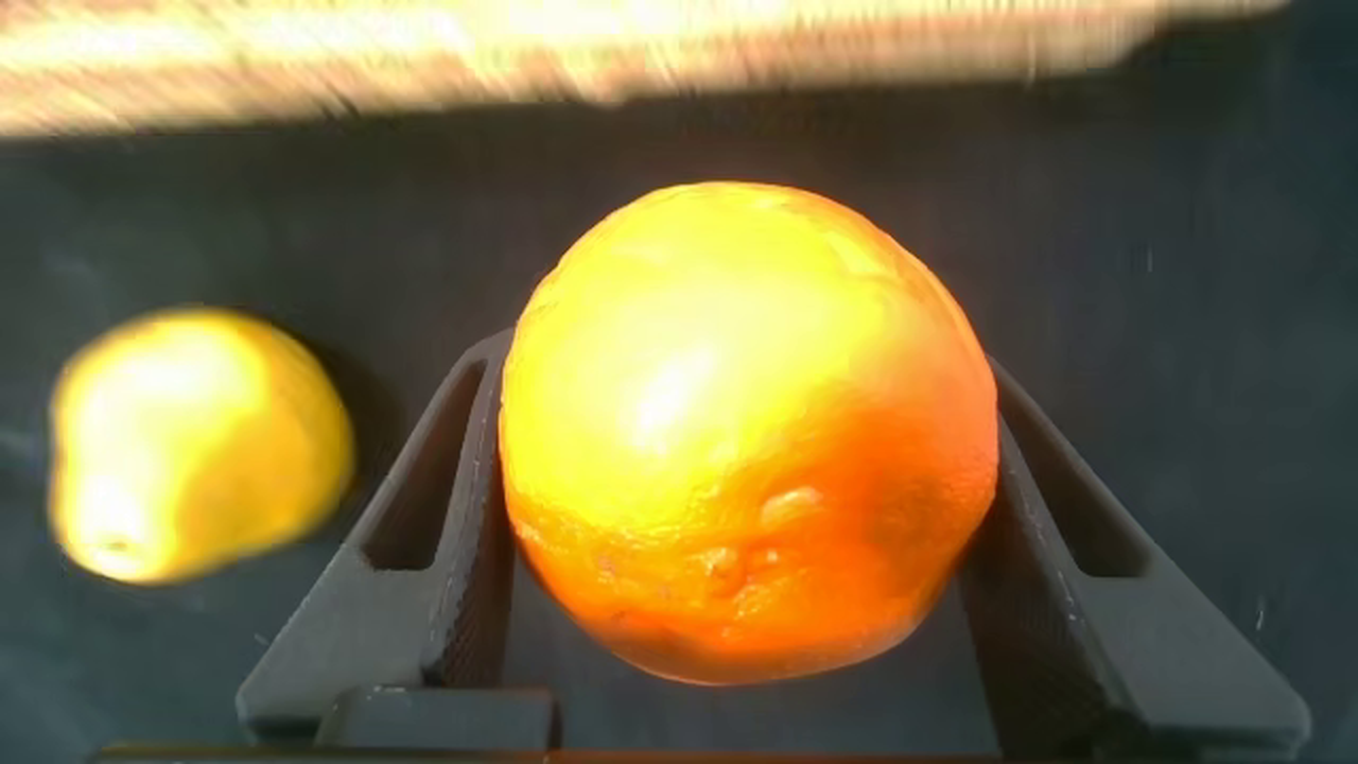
the orange at 752,438_width	7 cm.
the yellow pear at 200,421 vs the orange at 752,438 farther	The yellow pear.
